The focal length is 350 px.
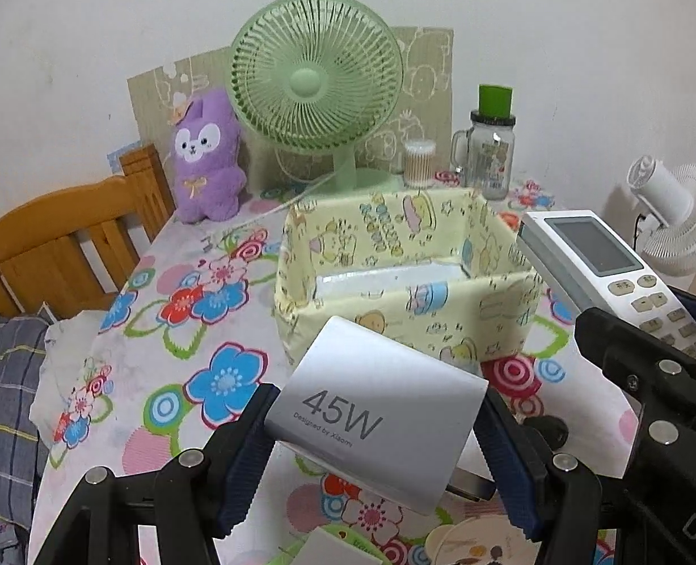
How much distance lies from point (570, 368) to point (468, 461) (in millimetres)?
137

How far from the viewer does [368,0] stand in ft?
1.460

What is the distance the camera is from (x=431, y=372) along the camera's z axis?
0.330 ft

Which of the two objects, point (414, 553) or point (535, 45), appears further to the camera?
point (535, 45)

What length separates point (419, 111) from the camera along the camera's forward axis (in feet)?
1.895

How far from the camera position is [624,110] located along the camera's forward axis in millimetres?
542

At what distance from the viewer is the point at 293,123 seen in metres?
0.390

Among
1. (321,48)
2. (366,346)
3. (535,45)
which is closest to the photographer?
(366,346)

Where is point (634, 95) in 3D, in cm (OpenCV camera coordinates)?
(64.9, -45.3, 51.4)

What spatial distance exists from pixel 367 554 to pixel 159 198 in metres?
0.662

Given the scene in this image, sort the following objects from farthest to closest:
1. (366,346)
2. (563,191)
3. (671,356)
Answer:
(563,191)
(366,346)
(671,356)

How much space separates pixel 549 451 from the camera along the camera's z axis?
7.0 centimetres

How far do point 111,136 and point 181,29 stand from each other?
0.253 meters

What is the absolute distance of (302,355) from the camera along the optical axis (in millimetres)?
247

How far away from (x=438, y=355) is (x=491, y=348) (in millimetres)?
47

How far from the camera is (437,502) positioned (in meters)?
0.078

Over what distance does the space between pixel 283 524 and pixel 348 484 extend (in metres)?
0.057

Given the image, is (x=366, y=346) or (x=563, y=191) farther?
(x=563, y=191)

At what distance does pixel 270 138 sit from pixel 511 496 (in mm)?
459

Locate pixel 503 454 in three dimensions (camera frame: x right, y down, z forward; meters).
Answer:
(0.041, 0.046, 0.079)

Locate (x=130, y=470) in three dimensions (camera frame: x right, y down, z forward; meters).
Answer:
(-0.196, 0.160, 0.230)

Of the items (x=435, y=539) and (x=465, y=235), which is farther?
(x=465, y=235)

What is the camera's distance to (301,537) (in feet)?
0.619
